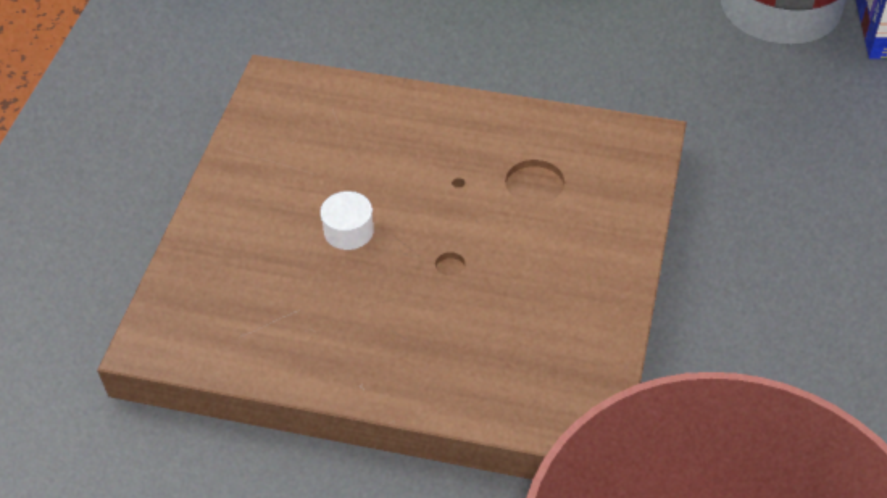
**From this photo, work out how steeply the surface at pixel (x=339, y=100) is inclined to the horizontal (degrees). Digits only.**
0

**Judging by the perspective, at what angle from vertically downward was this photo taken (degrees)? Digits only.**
39

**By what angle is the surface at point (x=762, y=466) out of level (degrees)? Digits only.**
85

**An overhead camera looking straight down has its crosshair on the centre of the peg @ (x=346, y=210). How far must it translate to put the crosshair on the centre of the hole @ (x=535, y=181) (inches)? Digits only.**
2

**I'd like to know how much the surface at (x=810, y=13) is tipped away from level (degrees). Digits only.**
89

